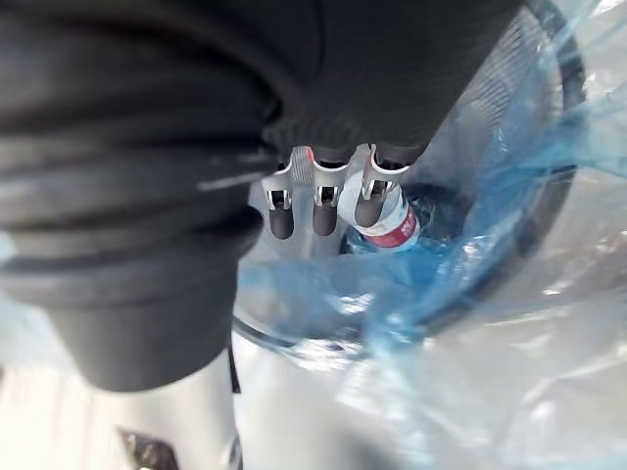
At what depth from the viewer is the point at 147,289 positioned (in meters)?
0.053

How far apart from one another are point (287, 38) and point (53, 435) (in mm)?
943

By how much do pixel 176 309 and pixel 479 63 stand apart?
8.1cm

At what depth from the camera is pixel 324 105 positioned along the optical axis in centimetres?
6.2

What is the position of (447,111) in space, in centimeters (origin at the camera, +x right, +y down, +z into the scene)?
(3.5, -3.4, 7.4)

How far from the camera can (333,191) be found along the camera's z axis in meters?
0.156

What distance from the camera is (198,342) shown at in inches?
2.58

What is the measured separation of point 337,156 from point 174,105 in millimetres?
74

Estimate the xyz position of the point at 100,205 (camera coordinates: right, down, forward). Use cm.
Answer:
(-3.1, -0.6, 4.5)

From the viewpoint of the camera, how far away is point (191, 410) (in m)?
0.069

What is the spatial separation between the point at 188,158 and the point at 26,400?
1.052 metres

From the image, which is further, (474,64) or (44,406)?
(44,406)

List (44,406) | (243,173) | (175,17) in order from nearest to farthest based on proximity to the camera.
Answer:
1. (175,17)
2. (243,173)
3. (44,406)

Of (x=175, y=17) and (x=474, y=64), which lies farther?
(x=474, y=64)

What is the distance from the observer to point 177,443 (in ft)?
0.227

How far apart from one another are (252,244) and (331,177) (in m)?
0.085

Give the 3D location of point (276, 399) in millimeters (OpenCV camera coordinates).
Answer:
(-36, 198, 381)

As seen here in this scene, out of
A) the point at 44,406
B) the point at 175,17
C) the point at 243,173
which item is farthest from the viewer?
the point at 44,406

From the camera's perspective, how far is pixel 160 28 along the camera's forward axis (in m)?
0.038

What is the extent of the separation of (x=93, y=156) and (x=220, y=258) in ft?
0.089

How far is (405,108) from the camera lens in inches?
2.63

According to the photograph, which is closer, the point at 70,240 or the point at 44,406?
the point at 70,240

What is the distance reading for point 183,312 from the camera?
60mm
